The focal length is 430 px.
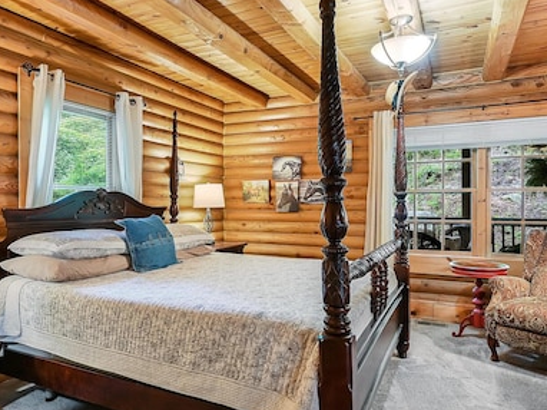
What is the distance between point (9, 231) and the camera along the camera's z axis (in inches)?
111

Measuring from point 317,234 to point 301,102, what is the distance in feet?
5.52

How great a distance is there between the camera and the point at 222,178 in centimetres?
594

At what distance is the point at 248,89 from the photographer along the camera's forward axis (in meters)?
5.26

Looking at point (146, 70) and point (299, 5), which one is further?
point (146, 70)

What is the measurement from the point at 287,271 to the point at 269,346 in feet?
4.55

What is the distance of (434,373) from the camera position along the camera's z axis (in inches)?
132

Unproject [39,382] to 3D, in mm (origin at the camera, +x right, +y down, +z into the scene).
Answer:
(-1385, 1041, 2388)

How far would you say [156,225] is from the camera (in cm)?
346

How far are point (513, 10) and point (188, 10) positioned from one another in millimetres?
2128

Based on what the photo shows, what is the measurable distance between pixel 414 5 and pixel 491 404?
2608 mm

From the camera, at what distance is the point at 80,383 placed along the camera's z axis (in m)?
2.24

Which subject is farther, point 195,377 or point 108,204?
point 108,204

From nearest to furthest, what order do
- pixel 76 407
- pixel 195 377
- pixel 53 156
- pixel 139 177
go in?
1. pixel 195 377
2. pixel 76 407
3. pixel 53 156
4. pixel 139 177

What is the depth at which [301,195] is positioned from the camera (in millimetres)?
5511

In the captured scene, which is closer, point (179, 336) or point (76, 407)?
point (179, 336)

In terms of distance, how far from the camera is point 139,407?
82.4 inches

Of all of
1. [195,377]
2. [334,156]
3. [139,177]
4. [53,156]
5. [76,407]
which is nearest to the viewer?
[334,156]

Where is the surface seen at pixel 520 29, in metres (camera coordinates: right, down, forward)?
(1.97, -1.42, 3.66)

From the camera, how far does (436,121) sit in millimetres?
4956

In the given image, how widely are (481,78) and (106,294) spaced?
4337mm

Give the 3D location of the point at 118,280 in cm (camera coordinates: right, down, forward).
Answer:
(-102, 49, 269)

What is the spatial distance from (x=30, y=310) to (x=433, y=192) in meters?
4.32
